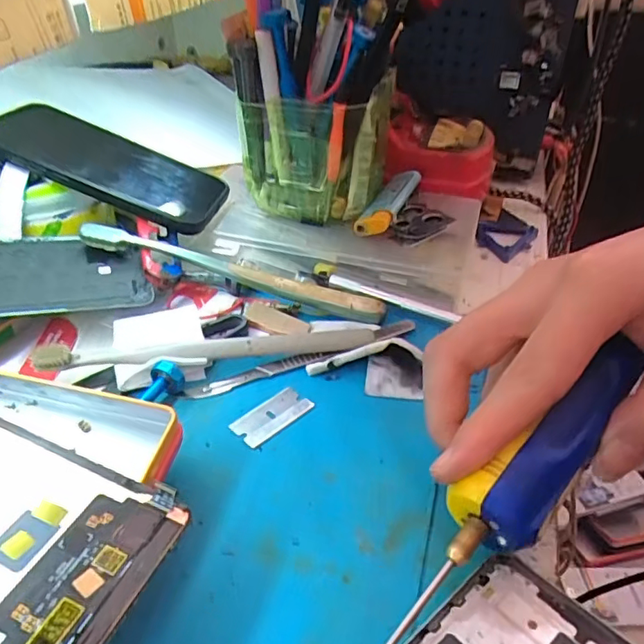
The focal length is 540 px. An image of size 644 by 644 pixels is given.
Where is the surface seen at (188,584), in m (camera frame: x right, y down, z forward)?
(-0.048, 0.094, 0.195)

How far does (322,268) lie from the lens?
1.118 feet

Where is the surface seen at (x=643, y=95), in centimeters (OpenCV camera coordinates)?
(35.6, -25.0, 59.8)

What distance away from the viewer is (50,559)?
16.8 centimetres

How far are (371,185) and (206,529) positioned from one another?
0.24 meters

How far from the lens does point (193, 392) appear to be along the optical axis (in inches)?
10.81

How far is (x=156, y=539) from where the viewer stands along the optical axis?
0.18m

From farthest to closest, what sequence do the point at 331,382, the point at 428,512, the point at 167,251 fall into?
the point at 167,251, the point at 331,382, the point at 428,512

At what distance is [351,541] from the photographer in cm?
21.0

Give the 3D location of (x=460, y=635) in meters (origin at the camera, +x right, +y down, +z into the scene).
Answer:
(0.045, 0.102, 0.177)

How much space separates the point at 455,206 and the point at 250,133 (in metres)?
0.16

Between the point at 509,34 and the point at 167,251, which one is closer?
the point at 167,251

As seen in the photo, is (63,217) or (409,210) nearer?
(63,217)

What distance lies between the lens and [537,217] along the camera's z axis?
1.493ft

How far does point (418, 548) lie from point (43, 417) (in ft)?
0.55

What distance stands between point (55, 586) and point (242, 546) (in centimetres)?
6.7

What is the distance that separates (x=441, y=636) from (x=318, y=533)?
0.06 m

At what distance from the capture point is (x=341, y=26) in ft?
0.93

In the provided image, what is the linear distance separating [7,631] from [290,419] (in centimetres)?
13.5

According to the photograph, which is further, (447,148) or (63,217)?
(447,148)

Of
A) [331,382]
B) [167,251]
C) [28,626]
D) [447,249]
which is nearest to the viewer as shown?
[28,626]

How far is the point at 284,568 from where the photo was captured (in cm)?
20.1

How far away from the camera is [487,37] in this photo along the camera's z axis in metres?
0.42
